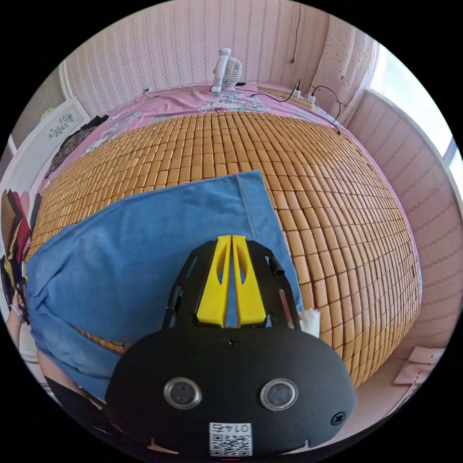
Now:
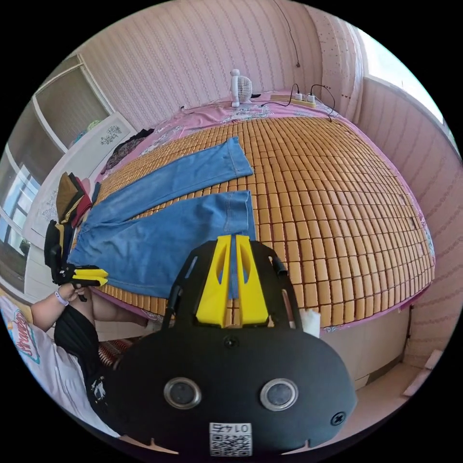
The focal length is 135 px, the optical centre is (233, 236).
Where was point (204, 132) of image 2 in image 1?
[173, 122]
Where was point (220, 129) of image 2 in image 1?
[199, 119]
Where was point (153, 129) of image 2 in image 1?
[107, 116]
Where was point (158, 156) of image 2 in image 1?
[103, 157]
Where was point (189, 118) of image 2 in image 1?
[153, 103]
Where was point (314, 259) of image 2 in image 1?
[352, 354]
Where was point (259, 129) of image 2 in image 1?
[260, 126]
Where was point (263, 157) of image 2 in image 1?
[286, 189]
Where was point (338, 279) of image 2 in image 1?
[364, 360]
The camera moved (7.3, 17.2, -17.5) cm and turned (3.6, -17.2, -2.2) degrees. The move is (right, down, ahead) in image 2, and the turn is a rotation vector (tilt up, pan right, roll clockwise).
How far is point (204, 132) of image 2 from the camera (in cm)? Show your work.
In image 1: (173, 122)
Lens distortion: too large to triangulate
Depth by eye: about 57.7 cm
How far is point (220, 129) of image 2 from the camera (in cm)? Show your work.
In image 1: (199, 119)
Lens distortion: too large to triangulate
Depth by eye: about 55.4 cm
